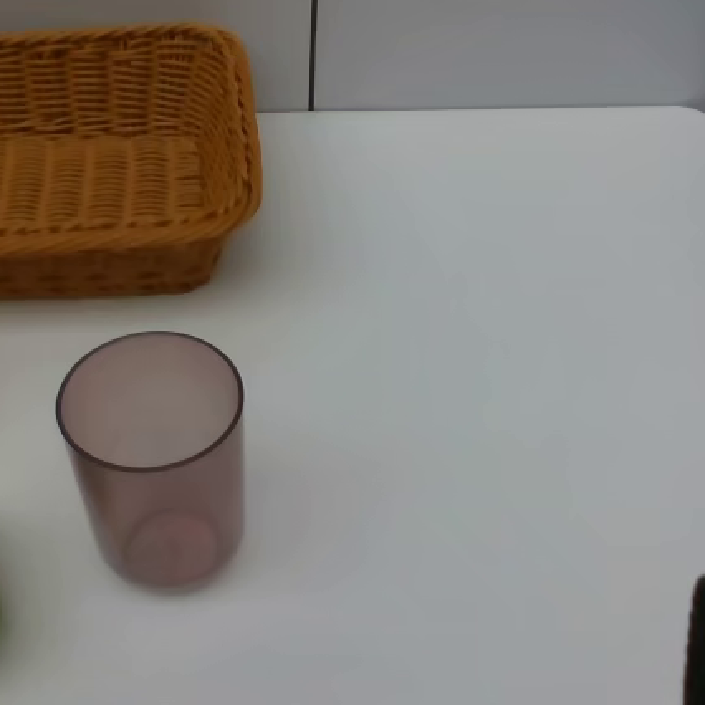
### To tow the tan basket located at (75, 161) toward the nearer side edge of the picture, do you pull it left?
yes

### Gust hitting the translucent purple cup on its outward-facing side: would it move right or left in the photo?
right

